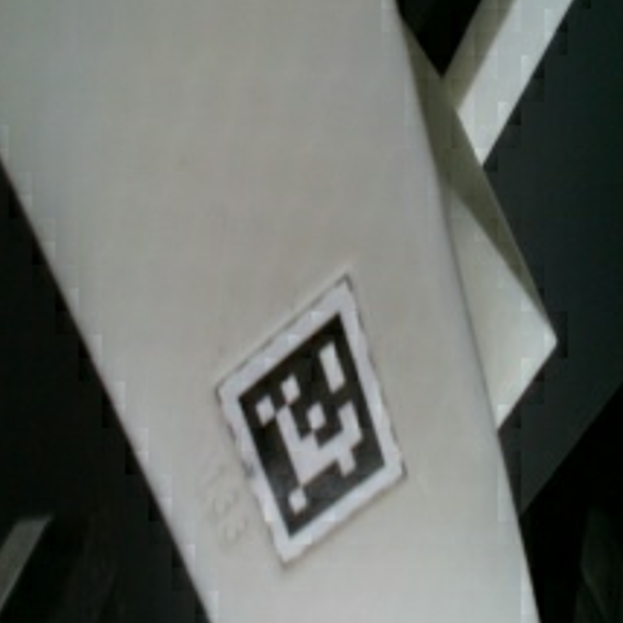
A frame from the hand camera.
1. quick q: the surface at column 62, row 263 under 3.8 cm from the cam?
Nope
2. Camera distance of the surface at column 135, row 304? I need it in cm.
7.6 cm
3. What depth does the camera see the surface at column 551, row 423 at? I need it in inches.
12.0 in
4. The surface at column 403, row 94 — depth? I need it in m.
0.070 m
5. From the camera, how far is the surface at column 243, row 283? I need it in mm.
75 mm
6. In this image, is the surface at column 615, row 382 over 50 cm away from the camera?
Nope
